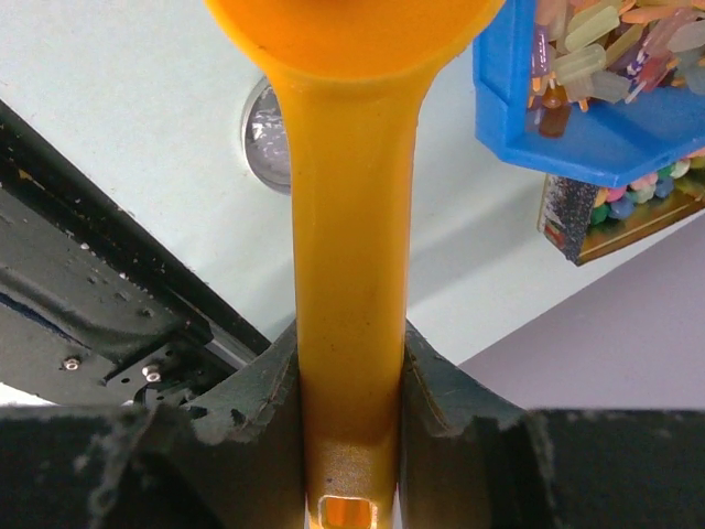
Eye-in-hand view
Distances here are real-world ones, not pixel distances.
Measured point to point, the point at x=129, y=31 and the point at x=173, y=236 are 4.9 inches apart.
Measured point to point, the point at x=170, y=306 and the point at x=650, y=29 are 13.8 inches apart.
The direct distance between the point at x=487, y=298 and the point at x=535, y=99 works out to 10.8 inches.
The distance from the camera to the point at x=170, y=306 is 13.4 inches.
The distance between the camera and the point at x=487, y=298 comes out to 20.4 inches.
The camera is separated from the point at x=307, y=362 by 3.8 inches.
